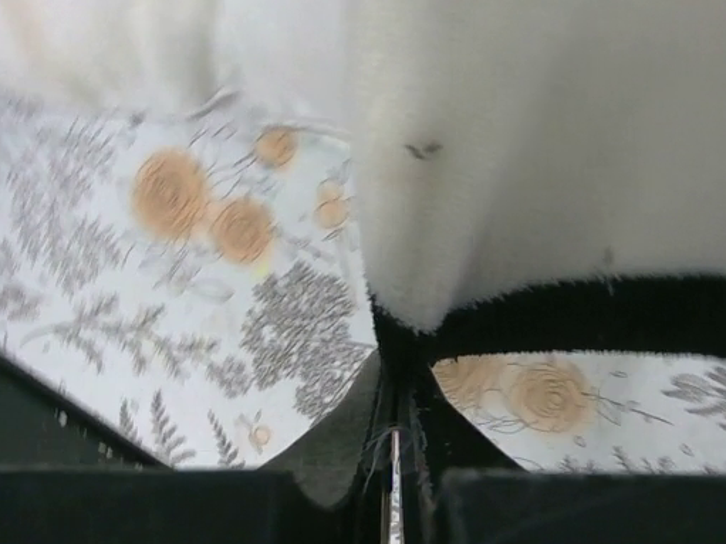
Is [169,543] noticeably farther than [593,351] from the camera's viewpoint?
No

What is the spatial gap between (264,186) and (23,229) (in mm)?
136

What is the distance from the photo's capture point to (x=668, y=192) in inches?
8.29

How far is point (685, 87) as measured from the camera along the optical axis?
0.668ft

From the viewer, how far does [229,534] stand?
0.032m

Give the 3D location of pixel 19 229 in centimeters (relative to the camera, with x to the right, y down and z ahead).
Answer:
(-17.2, -2.1, 31.7)

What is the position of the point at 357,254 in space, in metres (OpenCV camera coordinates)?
(-0.002, -0.007, 0.258)

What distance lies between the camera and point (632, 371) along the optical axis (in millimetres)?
222

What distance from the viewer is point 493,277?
217mm

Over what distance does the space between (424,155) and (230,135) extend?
0.106m

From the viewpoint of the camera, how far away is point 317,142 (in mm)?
263

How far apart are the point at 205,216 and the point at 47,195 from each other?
9.0 centimetres

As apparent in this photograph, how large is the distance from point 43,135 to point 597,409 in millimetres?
286

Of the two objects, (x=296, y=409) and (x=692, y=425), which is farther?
(x=296, y=409)

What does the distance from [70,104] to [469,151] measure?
0.670 ft

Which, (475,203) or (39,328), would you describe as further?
(39,328)

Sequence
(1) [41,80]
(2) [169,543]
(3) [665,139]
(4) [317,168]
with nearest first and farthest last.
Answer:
(2) [169,543] → (3) [665,139] → (4) [317,168] → (1) [41,80]

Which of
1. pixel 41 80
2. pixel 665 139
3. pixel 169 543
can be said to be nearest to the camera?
pixel 169 543

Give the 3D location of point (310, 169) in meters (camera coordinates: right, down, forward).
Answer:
(-0.022, -0.043, 0.264)

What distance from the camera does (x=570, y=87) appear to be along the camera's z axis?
8.23 inches

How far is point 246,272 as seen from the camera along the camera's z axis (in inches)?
10.84

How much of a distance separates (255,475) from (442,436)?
5.9cm

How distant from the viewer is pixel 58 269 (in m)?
0.310
